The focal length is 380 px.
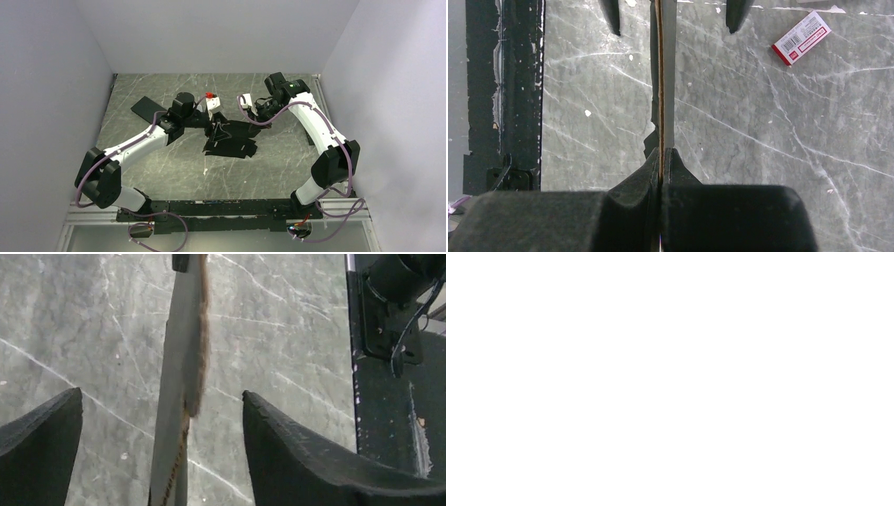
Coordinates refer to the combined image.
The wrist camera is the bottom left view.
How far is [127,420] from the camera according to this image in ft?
1.142

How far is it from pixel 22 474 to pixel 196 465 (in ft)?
0.902

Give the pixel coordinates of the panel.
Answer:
(185, 341)

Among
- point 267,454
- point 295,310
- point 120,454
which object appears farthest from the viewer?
point 295,310

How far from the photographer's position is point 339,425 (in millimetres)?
405

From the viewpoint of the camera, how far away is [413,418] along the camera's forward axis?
0.426 m

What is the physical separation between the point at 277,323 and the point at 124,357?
0.176 m

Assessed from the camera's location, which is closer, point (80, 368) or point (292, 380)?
point (80, 368)

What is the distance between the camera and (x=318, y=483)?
0.228ft

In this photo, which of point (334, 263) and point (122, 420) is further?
point (334, 263)

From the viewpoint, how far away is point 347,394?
0.421m

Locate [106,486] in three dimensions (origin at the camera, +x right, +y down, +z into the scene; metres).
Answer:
(-0.101, 0.092, 0.322)

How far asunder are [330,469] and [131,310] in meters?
0.345

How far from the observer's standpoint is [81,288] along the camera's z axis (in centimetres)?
38.4

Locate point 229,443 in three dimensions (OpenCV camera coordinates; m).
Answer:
(0.005, 0.059, 0.367)

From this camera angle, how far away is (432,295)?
437 millimetres

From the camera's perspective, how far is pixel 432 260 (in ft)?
1.257

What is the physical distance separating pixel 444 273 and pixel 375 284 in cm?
8.5
